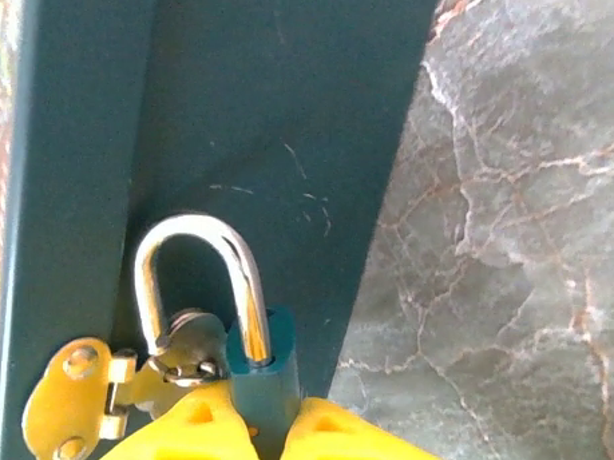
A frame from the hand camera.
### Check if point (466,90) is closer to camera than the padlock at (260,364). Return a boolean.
False

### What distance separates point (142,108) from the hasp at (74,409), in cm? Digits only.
4.6

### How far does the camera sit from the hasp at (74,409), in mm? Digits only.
77

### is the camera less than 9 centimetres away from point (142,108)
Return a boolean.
True

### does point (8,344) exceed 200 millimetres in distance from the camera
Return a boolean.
False

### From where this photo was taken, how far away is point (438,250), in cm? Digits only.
10.5

